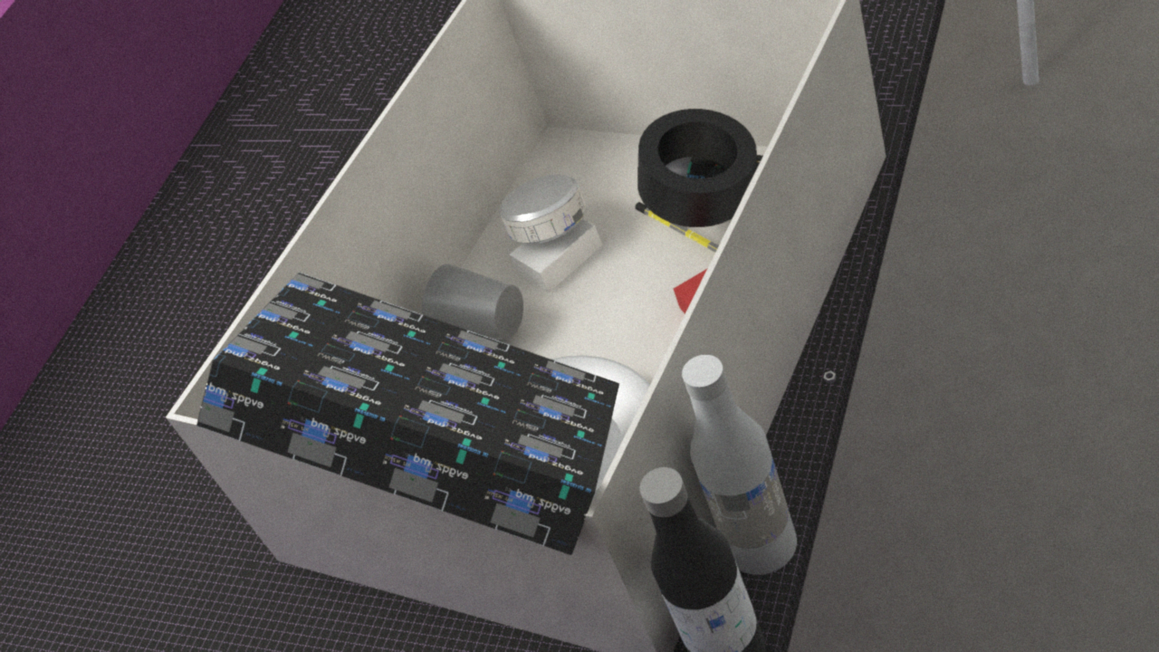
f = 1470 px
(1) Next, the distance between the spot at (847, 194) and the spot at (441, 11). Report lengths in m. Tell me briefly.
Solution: Going straight from the spot at (847, 194) to the spot at (441, 11) covers 0.71 m.
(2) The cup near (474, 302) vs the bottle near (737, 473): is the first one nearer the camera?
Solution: no
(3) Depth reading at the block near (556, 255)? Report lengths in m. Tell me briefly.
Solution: The block near (556, 255) appears at a camera distance of 1.48 m.
